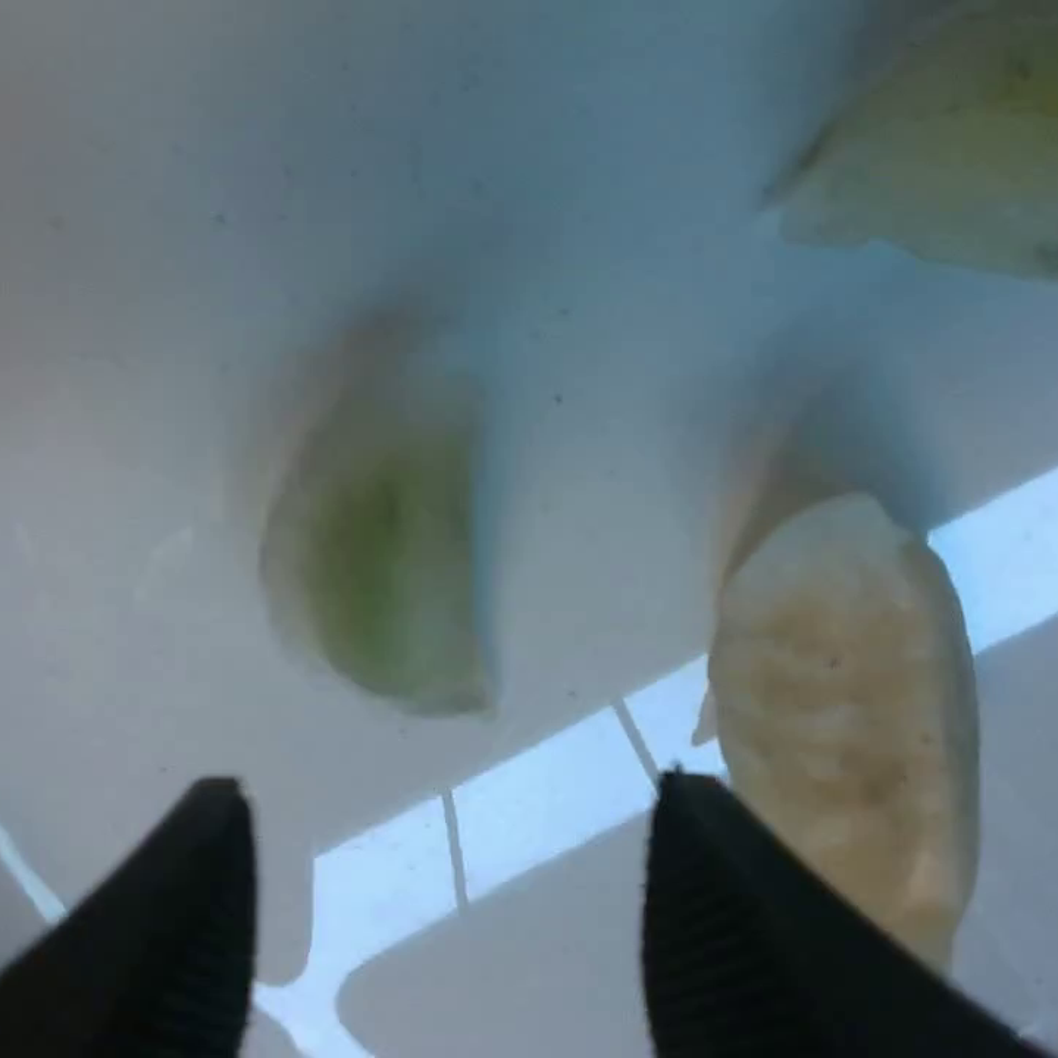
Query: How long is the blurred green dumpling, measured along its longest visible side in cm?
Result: 3.6
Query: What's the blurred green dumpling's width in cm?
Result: 2.5
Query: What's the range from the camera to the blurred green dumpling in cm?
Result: 15.5
